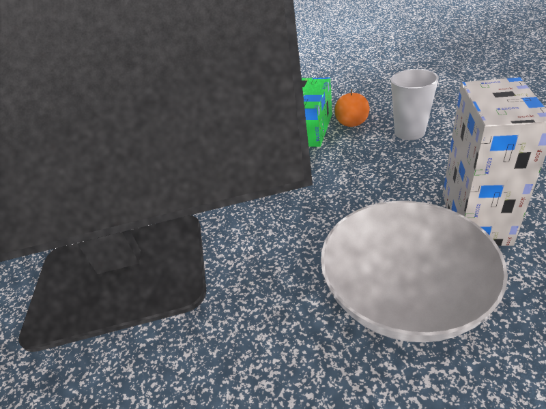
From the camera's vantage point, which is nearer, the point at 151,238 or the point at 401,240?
the point at 401,240

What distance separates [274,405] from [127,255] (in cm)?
26.2

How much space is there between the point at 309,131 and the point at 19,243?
0.45 meters

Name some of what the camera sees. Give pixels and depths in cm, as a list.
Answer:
- box [495, 155]: 38.7 cm
- cup [412, 101]: 60.6 cm
- monitor [138, 147]: 40.5 cm
- bowl [413, 270]: 45.0 cm

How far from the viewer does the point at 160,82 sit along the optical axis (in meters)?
0.37

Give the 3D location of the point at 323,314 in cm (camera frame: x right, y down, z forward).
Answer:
(5.5, 11.9, 42.9)

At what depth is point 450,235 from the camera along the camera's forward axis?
17.46 inches

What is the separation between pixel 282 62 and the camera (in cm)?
38.1

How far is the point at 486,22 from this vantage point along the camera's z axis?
3.311 feet

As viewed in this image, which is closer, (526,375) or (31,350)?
(526,375)

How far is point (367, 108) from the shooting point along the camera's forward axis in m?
0.69

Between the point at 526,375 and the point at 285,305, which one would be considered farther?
the point at 285,305

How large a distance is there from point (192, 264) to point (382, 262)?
0.23 metres

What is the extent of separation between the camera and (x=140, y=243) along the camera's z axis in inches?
21.50

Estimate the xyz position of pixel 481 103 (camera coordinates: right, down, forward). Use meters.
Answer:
(0.211, -0.102, 0.400)

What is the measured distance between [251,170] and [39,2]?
244 mm

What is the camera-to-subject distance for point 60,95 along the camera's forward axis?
358 millimetres

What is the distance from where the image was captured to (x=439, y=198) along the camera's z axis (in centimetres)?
54.0
